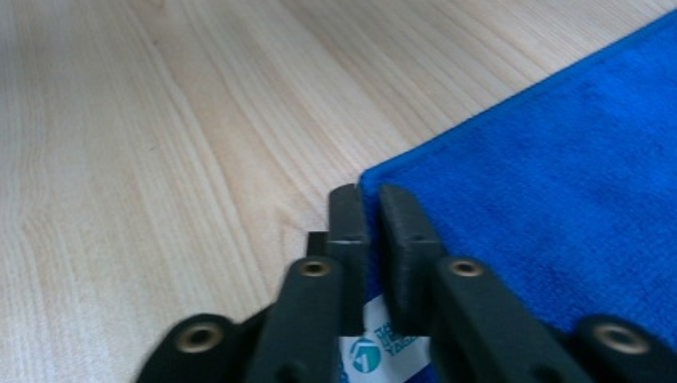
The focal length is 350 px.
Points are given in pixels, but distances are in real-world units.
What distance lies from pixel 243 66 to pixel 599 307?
0.527ft

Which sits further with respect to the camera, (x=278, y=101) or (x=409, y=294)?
(x=278, y=101)

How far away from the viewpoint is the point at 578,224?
11.4cm

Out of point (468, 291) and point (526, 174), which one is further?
point (526, 174)

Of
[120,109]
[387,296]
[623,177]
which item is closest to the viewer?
[387,296]

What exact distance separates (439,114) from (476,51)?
4.4 cm

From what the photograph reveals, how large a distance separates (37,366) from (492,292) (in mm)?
122

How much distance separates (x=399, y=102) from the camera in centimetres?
14.5

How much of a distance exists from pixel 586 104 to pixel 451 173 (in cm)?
6.9

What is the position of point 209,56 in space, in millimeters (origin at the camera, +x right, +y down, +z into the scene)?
(-60, -63, 161)

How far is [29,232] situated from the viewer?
0.386 ft

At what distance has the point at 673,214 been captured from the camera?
0.116 meters

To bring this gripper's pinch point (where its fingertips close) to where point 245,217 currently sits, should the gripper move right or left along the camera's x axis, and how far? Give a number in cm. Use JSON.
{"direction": "left", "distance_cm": 4.1}

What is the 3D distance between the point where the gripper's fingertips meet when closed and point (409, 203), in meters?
0.024

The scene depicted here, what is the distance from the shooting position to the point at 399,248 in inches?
2.92

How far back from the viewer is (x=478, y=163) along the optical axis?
12.8 cm

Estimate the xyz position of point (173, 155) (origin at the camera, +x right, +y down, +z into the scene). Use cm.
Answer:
(-6.3, -1.4, 13.3)

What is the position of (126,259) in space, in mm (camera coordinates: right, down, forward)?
(-69, 22, 113)

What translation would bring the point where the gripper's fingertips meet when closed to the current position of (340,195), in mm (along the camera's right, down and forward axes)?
(-8, -5, -15)

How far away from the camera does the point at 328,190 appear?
0.124 metres

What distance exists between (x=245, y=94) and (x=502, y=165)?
10.7cm

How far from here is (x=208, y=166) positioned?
0.428ft

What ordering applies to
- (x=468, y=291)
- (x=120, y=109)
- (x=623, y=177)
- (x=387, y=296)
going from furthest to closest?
(x=120, y=109), (x=623, y=177), (x=387, y=296), (x=468, y=291)

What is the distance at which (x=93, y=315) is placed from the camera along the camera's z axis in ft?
0.341

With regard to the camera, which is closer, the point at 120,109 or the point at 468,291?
the point at 468,291

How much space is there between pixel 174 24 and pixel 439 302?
182 mm

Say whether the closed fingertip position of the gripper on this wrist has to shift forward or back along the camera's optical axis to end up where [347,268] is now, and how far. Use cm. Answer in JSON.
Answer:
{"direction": "back", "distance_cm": 3.6}
